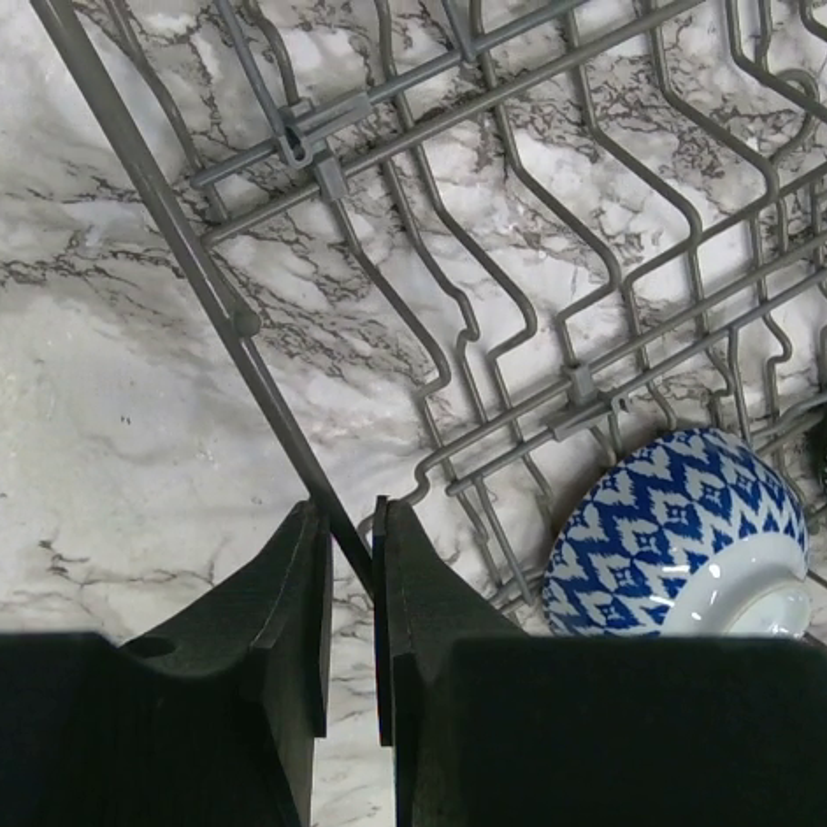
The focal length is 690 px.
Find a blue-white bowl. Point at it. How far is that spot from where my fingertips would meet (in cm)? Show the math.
Where the fingertips would meet: at (357, 517), depth ≈ 14.9 cm
Blue-white bowl: at (685, 543), depth ≈ 24.1 cm
Forward = object depth - fingertip depth = 24.1 - 14.9 = 9.2 cm
Right of the fingertips ≈ 11.1 cm
Down from the fingertips ≈ 2.1 cm
Total distance = √(forward² + right² + down²) = √(9.2² + 11.1² + 2.1²) = 14.6 cm
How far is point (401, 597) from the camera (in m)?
0.090
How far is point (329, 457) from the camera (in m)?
0.236
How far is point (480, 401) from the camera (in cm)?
24.7
